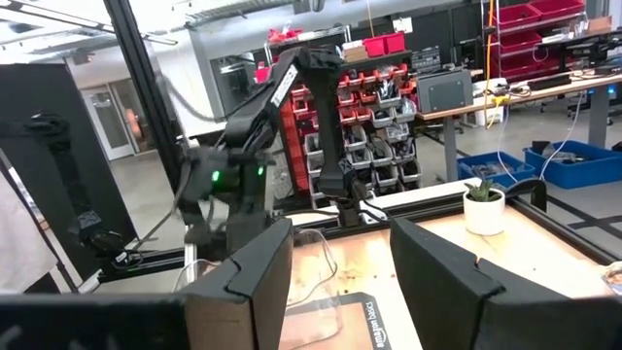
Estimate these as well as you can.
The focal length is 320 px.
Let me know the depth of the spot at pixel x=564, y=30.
386 centimetres
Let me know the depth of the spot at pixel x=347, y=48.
212 centimetres
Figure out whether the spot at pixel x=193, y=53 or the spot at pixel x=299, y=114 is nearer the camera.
the spot at pixel x=299, y=114
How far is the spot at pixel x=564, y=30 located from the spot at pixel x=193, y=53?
507 centimetres
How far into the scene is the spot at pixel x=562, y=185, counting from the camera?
237 centimetres
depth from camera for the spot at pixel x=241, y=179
44 centimetres
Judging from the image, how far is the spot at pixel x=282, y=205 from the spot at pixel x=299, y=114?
91 centimetres
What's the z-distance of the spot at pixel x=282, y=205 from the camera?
289 centimetres
